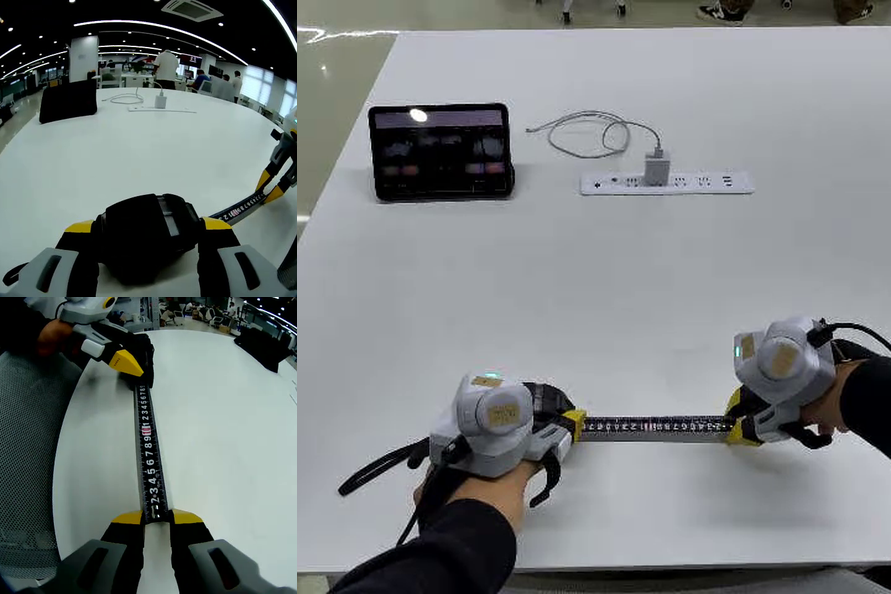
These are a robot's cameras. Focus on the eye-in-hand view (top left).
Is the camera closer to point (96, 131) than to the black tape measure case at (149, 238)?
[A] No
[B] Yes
A
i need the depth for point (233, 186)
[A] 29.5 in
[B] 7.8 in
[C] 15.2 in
B
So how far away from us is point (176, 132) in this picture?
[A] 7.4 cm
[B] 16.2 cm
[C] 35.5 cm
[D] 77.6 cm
C
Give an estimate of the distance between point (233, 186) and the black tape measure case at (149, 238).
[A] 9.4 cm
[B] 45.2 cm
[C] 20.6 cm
C
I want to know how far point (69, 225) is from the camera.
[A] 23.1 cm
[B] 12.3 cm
B
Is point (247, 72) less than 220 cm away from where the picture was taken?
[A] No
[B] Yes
A
